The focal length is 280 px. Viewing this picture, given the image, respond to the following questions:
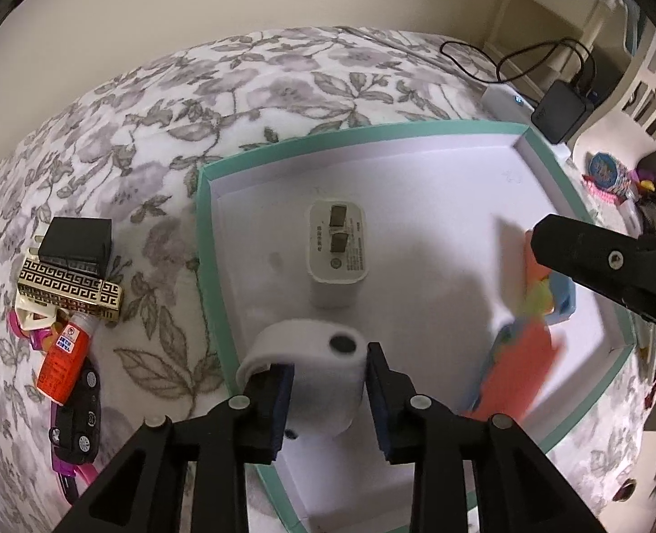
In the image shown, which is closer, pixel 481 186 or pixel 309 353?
pixel 309 353

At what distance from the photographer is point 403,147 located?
18.9 cm

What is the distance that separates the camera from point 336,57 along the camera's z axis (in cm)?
25.5

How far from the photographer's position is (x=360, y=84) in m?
0.23

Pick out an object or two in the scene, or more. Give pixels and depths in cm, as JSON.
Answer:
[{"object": "floral cloth", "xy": [147, 150], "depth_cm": 19.3}, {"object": "white cylinder", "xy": [314, 358], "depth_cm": 10.1}, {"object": "teal-rimmed tray", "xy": [204, 240], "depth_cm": 13.9}]

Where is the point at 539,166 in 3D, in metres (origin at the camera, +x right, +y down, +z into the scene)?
(0.203, -0.100, 0.198)

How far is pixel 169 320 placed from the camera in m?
0.14

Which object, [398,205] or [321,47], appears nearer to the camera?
[398,205]

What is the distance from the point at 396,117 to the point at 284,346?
21.1 cm

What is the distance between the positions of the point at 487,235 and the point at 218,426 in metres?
0.19

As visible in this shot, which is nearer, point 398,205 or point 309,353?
point 309,353

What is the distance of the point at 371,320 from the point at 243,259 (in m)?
0.08

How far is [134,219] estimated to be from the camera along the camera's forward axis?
16.8 centimetres

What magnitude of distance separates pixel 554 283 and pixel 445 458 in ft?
0.46

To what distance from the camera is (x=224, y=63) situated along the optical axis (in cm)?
24.9

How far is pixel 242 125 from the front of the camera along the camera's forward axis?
20.1 cm

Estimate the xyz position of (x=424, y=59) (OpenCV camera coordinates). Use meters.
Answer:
(0.125, -0.271, 0.272)

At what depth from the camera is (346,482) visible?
11.5 centimetres
